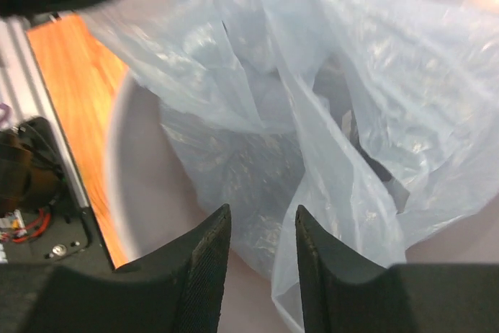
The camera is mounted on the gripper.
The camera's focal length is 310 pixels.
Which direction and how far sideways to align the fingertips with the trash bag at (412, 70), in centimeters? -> 6.1 cm right
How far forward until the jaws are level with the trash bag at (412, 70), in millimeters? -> approximately 30 mm
